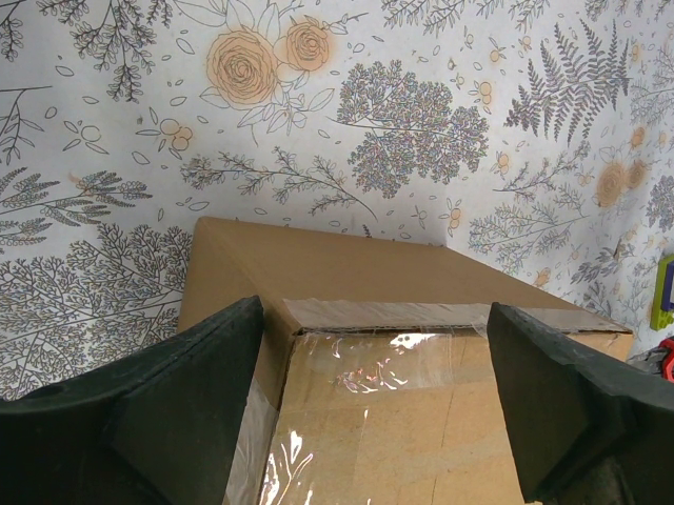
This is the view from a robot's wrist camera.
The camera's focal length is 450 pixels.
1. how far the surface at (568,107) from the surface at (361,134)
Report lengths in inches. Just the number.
8.0
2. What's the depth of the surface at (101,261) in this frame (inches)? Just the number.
10.2
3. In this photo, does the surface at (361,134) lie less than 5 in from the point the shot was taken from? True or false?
false
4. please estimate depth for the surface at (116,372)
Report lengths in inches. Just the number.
3.5
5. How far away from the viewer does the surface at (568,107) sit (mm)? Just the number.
373
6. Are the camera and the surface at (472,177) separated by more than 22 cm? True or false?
true
